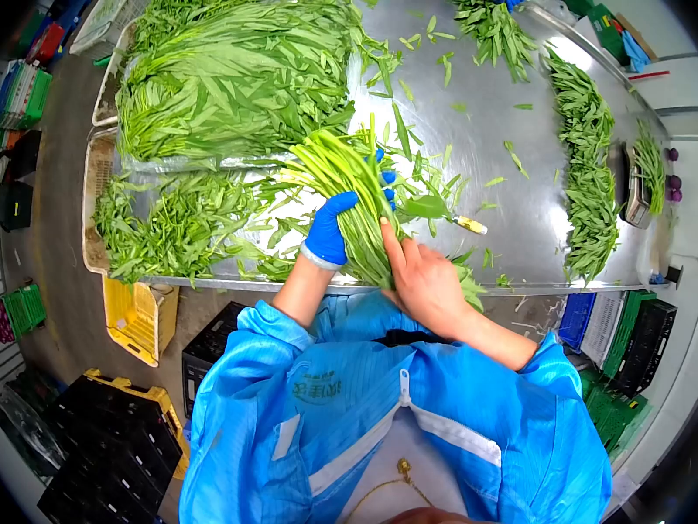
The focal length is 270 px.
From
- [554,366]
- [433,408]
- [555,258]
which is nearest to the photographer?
[433,408]

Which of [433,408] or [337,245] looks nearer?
[433,408]

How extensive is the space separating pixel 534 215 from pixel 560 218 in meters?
0.12

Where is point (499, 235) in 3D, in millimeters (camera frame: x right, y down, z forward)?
(400, -72, 632)

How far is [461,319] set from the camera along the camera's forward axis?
311 millimetres

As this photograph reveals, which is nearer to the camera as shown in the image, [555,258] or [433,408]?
[433,408]

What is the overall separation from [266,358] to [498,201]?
25.26 inches

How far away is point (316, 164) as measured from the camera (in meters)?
0.32

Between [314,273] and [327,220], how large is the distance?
8.4 centimetres

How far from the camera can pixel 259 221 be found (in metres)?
0.57

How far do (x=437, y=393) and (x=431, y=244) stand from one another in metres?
0.45

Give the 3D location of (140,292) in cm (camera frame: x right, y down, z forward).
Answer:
(-123.4, 17.8, 122.8)

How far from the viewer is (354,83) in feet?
1.62

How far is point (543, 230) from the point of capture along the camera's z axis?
0.63 m

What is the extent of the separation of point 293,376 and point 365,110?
553mm

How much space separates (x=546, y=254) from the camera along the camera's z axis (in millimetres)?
650

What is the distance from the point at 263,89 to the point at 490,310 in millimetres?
1648

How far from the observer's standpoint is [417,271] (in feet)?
1.03

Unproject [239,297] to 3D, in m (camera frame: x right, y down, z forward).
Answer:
(-0.591, 0.191, 1.357)

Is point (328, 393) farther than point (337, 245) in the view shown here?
No

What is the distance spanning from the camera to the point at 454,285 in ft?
1.05

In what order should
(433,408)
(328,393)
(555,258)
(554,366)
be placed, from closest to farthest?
(433,408) < (328,393) < (554,366) < (555,258)

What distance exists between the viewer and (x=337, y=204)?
323 mm
